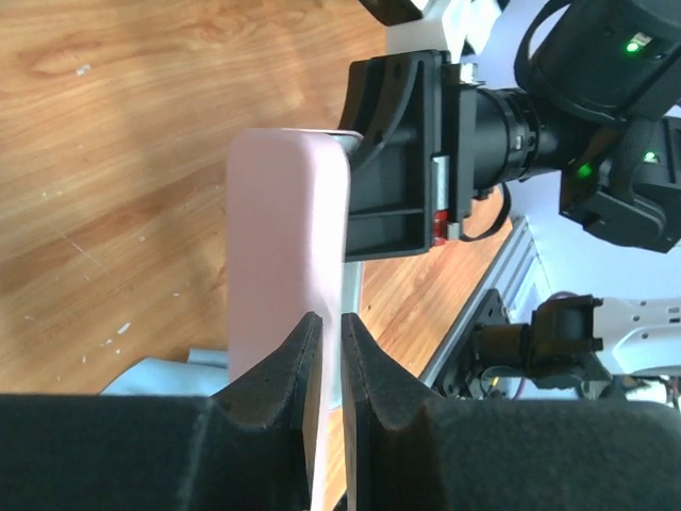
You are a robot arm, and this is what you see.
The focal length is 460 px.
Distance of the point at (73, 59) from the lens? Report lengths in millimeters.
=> Around 260 millimeters.
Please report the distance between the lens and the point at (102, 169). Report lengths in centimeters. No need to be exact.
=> Roughly 26 centimeters.
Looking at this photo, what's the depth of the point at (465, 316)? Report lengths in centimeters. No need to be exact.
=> It's roughly 56 centimeters from the lens.
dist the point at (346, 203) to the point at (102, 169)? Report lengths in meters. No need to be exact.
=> It's about 0.18 meters.
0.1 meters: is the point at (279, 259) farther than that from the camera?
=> yes
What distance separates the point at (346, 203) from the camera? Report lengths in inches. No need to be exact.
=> Maybe 6 inches.
